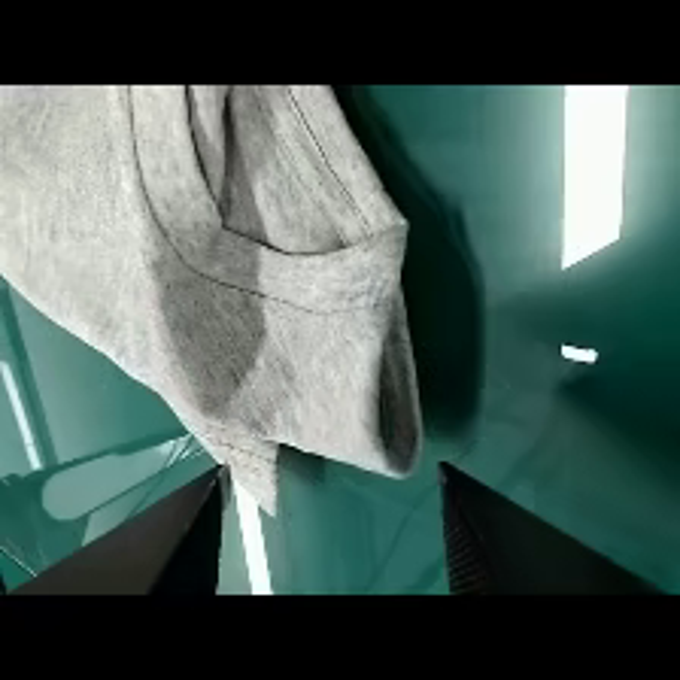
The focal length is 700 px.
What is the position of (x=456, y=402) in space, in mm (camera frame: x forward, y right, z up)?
(209, 49, -7)

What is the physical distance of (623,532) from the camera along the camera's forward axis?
0.618ft

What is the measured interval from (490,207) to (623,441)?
69 mm

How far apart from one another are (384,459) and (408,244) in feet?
0.21

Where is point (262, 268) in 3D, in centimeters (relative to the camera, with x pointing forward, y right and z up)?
(22.0, -1.0, 3.5)

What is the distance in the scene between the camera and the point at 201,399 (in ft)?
0.83

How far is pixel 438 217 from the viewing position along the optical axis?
0.19 meters

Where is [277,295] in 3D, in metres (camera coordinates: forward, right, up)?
(0.221, -0.006, 0.026)

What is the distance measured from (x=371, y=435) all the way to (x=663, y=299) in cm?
8.4

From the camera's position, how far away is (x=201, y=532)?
0.15m

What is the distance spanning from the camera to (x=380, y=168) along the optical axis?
0.645 ft

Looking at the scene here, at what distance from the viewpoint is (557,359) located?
0.18 metres

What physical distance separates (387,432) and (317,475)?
65mm

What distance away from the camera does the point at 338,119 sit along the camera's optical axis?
7.37 inches

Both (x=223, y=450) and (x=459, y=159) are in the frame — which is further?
(x=223, y=450)

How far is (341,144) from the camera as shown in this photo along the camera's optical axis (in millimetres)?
189

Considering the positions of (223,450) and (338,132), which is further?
(223,450)

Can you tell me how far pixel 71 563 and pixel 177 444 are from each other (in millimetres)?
186

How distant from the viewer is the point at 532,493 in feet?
0.67
